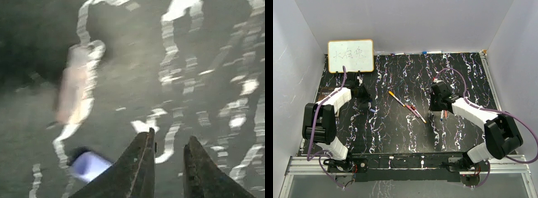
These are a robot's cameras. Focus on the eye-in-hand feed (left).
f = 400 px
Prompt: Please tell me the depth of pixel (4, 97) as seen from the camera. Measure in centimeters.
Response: approx. 16.4cm

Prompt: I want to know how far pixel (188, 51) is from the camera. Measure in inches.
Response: approx. 7.3in

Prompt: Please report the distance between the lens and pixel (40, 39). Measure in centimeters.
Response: approx. 15.7cm

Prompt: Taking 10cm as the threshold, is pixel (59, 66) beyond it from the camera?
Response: yes

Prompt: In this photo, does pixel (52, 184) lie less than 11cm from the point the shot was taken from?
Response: no

